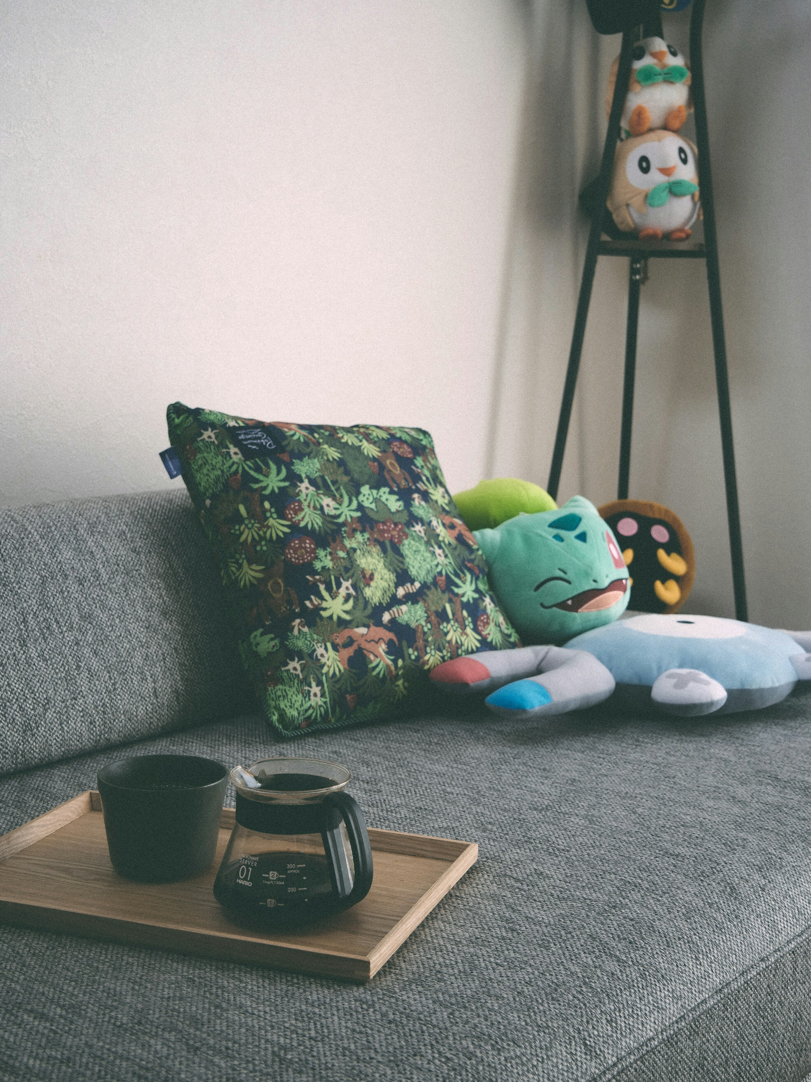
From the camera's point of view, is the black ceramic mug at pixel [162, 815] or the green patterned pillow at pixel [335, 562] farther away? The green patterned pillow
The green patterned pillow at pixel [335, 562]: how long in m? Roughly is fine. About 0.4 metres
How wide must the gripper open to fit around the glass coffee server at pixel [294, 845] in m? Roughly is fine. About 0.1 metres
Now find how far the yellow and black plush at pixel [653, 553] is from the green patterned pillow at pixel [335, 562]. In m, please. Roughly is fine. About 0.8 metres
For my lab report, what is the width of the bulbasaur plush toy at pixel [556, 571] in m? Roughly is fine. About 0.2 metres
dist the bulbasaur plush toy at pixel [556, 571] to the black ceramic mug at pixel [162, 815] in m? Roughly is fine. About 0.7 metres
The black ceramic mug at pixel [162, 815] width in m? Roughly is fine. About 0.1 metres
